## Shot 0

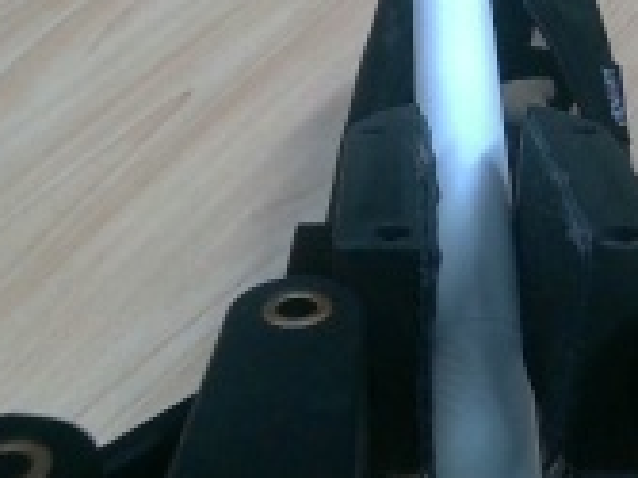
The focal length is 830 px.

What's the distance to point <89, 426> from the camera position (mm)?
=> 240
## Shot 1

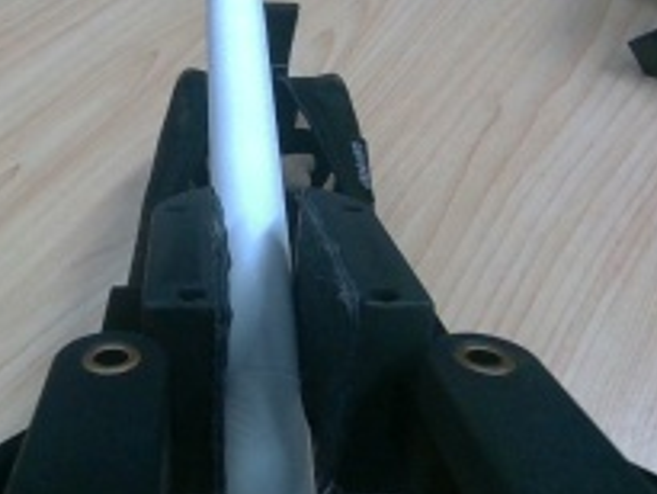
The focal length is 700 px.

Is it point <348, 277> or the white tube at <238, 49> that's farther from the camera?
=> white tube at <238, 49>
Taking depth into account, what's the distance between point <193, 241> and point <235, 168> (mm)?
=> 38
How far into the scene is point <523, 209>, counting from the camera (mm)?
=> 312
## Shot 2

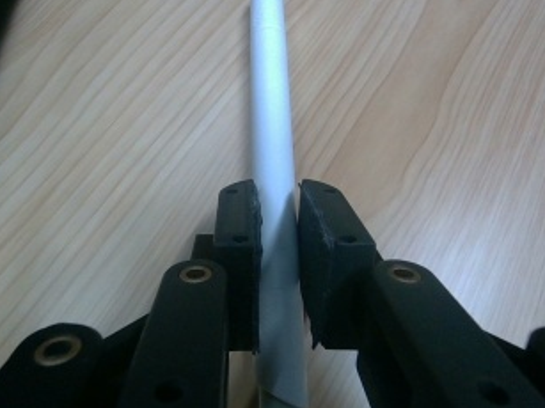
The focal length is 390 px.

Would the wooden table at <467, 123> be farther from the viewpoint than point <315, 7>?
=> nope
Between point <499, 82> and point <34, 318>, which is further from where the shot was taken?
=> point <499, 82>
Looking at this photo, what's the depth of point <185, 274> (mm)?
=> 72
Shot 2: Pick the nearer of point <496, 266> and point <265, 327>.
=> point <265, 327>
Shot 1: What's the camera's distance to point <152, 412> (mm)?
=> 64
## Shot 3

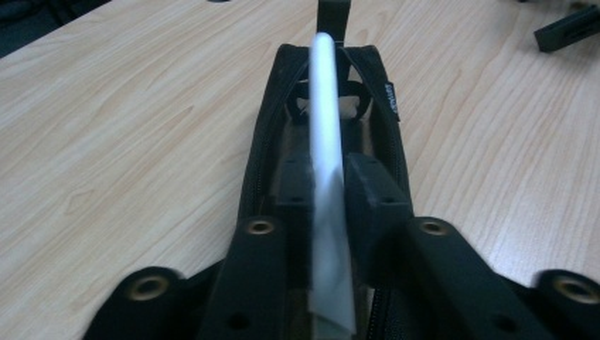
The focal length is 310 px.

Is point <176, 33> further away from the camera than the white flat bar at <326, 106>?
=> yep
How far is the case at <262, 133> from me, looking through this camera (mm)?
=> 140
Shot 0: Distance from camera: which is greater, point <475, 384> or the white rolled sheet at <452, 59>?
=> white rolled sheet at <452, 59>
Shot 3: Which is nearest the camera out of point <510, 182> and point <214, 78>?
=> point <510, 182>
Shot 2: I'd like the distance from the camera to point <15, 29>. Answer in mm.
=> 144
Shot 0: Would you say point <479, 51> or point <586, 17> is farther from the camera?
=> point <586, 17>
